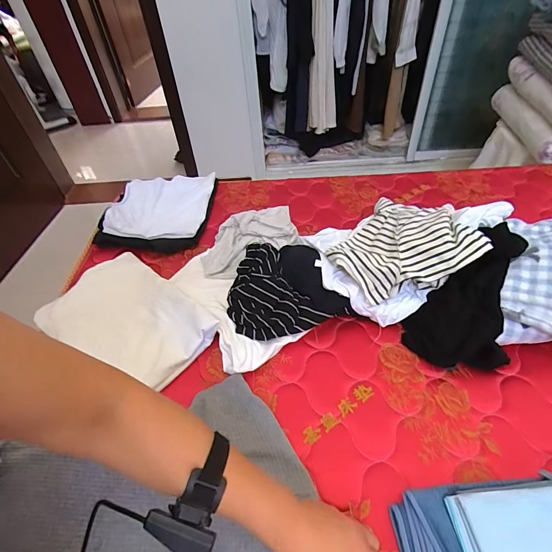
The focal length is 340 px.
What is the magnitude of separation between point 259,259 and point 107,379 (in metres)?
0.408

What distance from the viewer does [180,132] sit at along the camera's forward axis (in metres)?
2.144

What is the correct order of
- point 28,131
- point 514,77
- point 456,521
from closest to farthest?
point 456,521 < point 514,77 < point 28,131

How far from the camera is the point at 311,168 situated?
2087 millimetres

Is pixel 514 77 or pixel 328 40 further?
pixel 328 40

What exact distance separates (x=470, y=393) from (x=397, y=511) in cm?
23.1

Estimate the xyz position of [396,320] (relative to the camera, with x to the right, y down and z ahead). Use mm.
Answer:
(224, 82, 635)

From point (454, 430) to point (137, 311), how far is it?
0.591m

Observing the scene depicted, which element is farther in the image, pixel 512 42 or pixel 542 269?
pixel 512 42

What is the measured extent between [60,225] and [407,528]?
6.885 ft

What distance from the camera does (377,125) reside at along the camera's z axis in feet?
6.437

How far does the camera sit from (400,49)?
5.425ft

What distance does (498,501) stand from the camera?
1.345 feet

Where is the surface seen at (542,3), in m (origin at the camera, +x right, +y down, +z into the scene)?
(0.979, -0.999, 1.251)

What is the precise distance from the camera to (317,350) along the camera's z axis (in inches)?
24.72

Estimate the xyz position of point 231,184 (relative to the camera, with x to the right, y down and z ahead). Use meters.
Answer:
(-0.130, -0.268, 1.002)

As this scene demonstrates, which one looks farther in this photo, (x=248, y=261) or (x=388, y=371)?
(x=248, y=261)

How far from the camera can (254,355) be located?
59.6cm

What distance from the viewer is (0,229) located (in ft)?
5.946

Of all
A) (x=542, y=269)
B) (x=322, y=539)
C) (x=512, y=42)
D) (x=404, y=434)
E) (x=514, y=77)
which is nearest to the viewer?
(x=322, y=539)

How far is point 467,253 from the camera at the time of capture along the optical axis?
23.07 inches

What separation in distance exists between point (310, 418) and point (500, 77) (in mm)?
1990

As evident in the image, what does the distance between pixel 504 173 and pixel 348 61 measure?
3.758 feet
